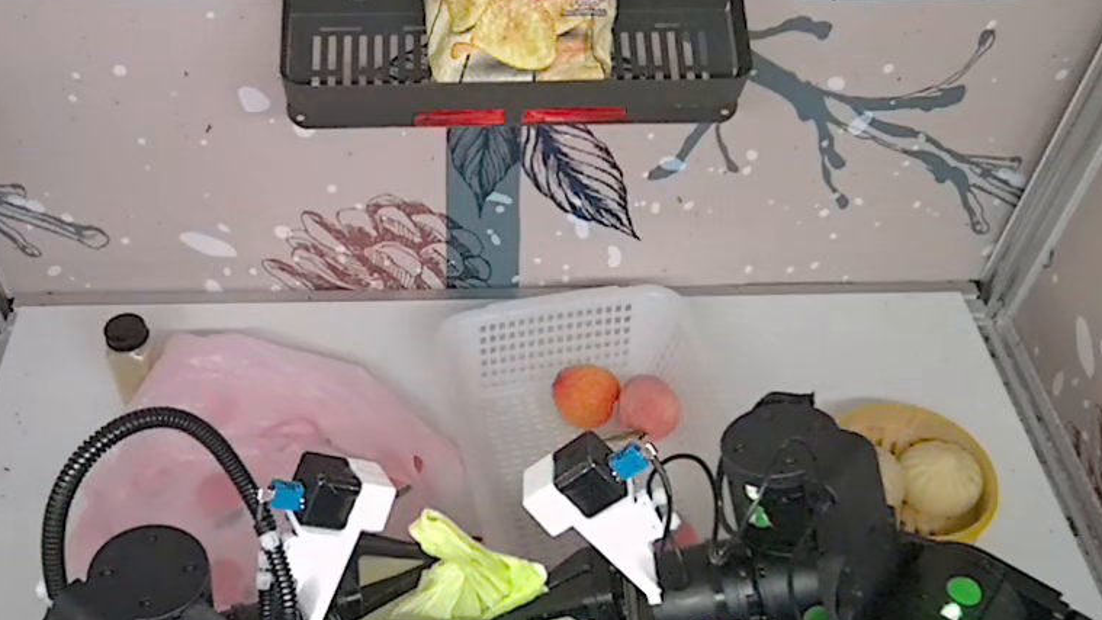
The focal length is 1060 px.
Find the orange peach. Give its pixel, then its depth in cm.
(585, 397), 106.4 cm
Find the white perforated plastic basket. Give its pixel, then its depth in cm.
(504, 352), 110.4 cm
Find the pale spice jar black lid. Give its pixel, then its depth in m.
(127, 333), 1.068 m
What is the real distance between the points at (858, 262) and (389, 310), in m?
0.560
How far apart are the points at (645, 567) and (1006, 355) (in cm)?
88.2
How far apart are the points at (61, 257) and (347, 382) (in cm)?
40.1
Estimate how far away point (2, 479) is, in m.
1.079
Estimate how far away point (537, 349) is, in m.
1.106
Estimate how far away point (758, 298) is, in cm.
122.5
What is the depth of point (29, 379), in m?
1.173
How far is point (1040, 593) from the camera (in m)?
0.502
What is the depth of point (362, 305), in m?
1.268
